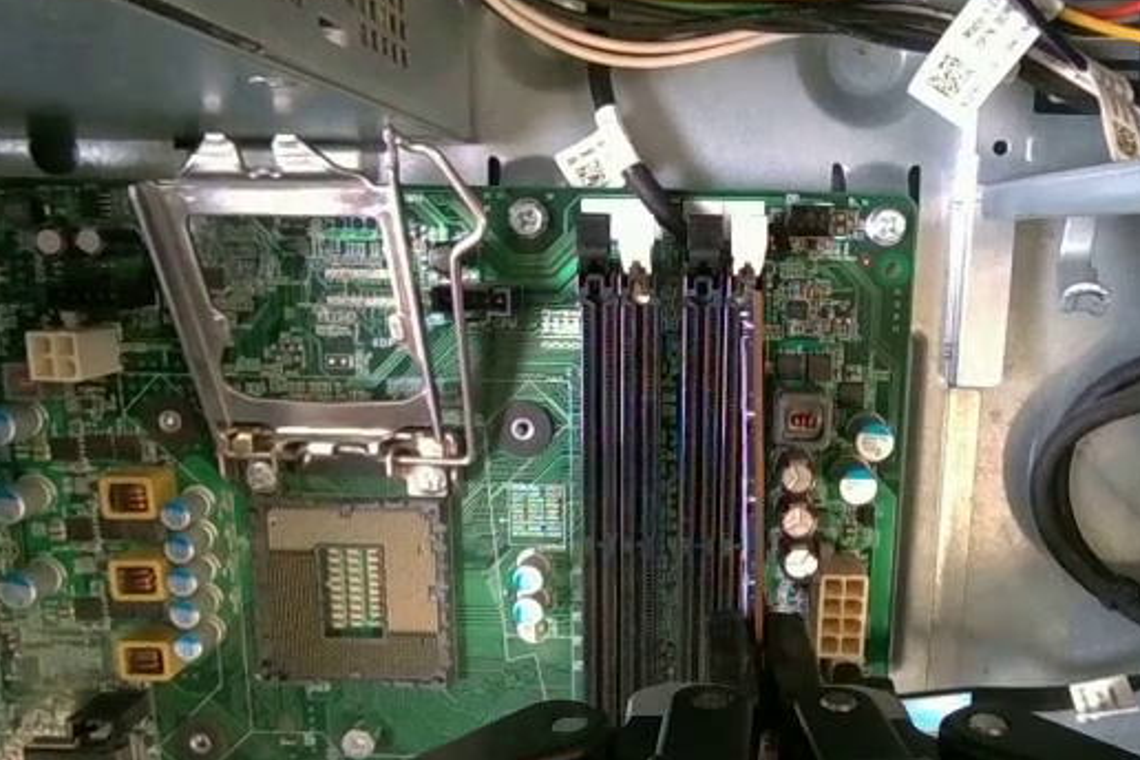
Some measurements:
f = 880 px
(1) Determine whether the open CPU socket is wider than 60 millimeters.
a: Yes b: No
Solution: b
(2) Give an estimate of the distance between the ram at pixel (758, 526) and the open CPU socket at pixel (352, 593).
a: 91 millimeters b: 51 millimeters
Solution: a
